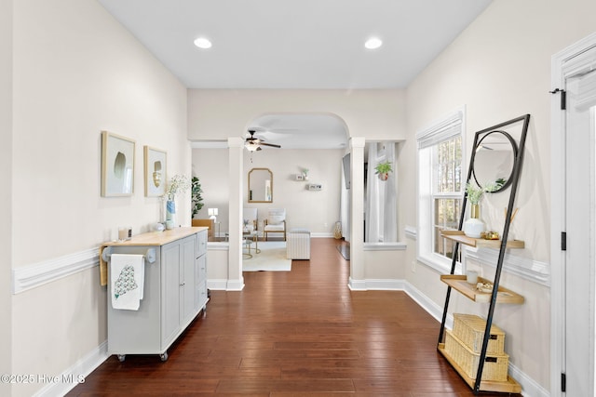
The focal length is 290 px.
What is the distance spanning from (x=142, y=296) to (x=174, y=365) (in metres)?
0.62

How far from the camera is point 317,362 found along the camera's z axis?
2.37 metres

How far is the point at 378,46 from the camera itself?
117 inches

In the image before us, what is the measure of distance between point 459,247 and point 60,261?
3.31 metres

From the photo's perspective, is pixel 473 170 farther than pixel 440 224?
No

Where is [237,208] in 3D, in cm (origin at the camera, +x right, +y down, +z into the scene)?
(-88, 15, 416)

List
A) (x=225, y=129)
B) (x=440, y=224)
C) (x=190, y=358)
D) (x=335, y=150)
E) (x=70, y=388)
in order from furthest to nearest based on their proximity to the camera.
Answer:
(x=335, y=150)
(x=225, y=129)
(x=440, y=224)
(x=190, y=358)
(x=70, y=388)

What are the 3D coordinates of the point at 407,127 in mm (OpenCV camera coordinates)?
(1554, -1005, 4090)

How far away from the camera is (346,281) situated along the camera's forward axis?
4578 mm

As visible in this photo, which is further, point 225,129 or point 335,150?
point 335,150

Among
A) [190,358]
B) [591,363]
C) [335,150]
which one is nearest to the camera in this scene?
[591,363]

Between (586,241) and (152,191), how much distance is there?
138 inches

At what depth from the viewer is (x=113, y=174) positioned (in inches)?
97.0

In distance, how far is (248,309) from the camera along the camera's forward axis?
3.47m

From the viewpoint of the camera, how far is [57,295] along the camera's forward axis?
75.8 inches

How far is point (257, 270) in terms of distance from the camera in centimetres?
527

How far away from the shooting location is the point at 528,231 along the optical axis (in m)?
1.96

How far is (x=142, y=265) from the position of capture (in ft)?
7.41

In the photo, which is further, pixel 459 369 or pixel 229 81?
pixel 229 81

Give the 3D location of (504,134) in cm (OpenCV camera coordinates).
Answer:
(154, -48, 215)

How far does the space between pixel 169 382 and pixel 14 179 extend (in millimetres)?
1671

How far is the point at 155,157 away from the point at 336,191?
6.64 m

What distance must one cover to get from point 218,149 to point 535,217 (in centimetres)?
834
